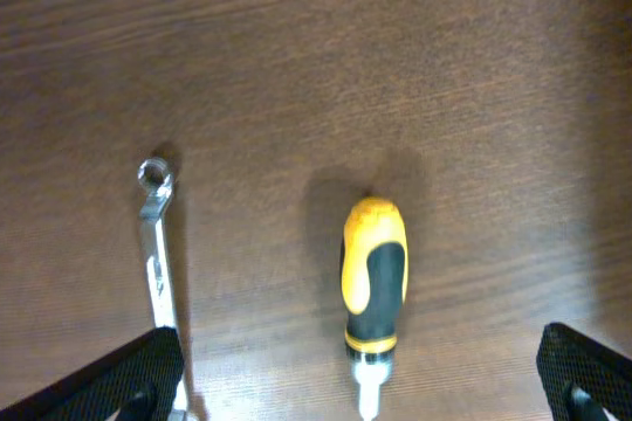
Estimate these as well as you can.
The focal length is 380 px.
<question>Gripper fingertips — closer to the yellow-handled screwdriver or the shiny chrome wrench?
A. the shiny chrome wrench
B. the yellow-handled screwdriver</question>
<answer>B. the yellow-handled screwdriver</answer>
